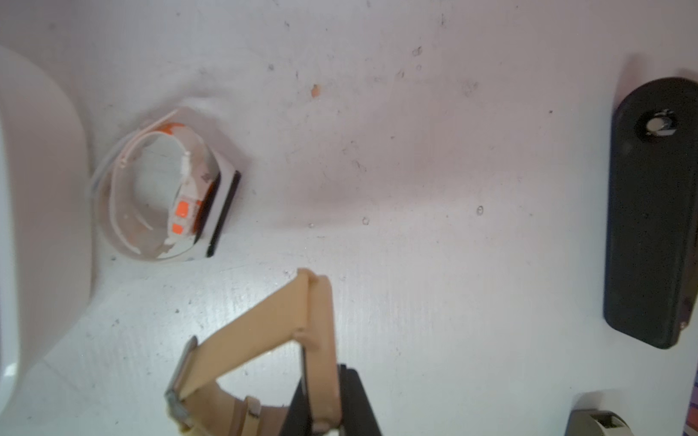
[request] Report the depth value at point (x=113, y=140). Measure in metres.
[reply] Close to 0.141 metres.
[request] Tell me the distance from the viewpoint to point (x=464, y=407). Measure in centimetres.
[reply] Depth: 22.1 centimetres.
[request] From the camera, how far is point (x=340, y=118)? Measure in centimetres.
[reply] Around 16.6 centimetres.
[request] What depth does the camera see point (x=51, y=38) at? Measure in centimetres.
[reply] Estimated at 12.8 centimetres.
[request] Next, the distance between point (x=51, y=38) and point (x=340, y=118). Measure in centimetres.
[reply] That's roughly 14.1 centimetres.
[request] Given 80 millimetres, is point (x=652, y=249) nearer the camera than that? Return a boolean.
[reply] False
